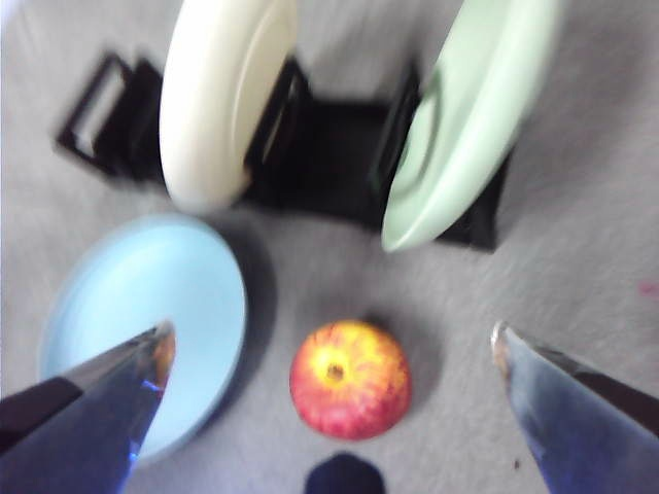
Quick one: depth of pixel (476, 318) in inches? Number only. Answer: 12.4
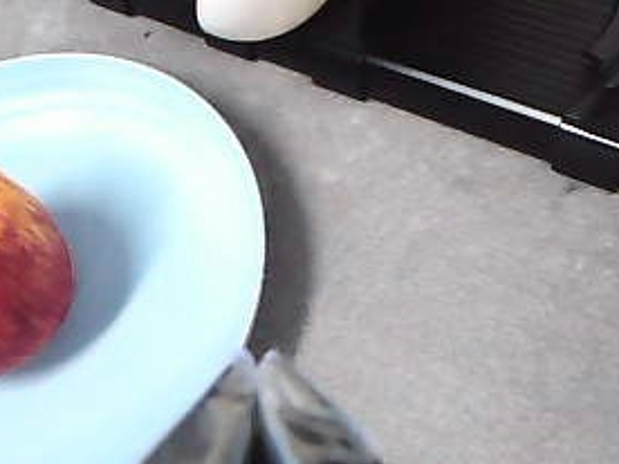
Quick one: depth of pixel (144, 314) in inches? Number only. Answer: 14.2
